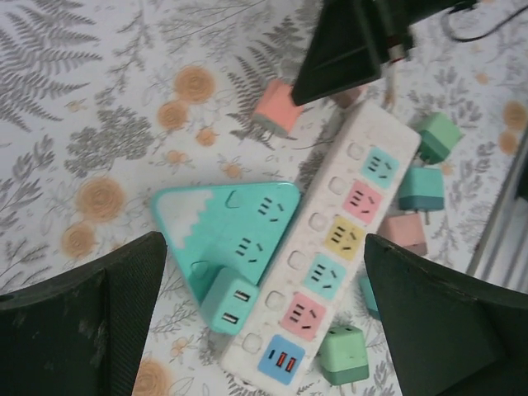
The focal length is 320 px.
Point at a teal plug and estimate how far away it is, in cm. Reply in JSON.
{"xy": [229, 300], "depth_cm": 23.5}
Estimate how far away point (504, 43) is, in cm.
42.9
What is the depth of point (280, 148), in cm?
34.4
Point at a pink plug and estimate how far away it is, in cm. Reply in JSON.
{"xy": [275, 113], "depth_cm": 31.9}
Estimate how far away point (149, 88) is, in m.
0.323
